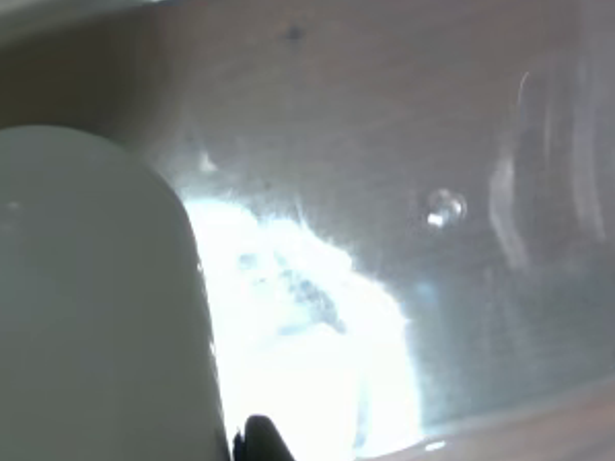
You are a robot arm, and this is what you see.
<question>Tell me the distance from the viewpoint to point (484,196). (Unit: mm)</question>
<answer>197 millimetres</answer>
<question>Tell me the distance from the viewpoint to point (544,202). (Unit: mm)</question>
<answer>202 millimetres</answer>
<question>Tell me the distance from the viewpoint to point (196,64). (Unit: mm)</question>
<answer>166 millimetres</answer>
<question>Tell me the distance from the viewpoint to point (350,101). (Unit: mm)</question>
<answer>177 millimetres</answer>
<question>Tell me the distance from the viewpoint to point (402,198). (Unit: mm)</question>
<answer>192 millimetres</answer>
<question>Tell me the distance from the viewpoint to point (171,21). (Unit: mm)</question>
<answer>160 millimetres</answer>
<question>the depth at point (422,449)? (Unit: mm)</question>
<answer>231 millimetres</answer>
